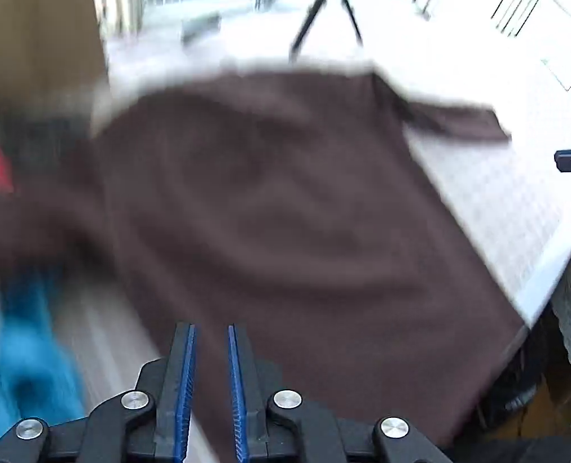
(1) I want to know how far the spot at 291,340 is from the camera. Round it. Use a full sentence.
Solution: The scene depth at the spot at 291,340 is 12 in.
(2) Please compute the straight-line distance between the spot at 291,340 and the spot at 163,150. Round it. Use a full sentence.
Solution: The spot at 163,150 lies at a distance from the spot at 291,340 of about 10 in.
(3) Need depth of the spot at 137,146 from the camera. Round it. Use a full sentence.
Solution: In this image, the depth of the spot at 137,146 is roughly 15 in.
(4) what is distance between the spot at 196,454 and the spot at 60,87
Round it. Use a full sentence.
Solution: The real-world distance between the spot at 196,454 and the spot at 60,87 is approximately 21 in.
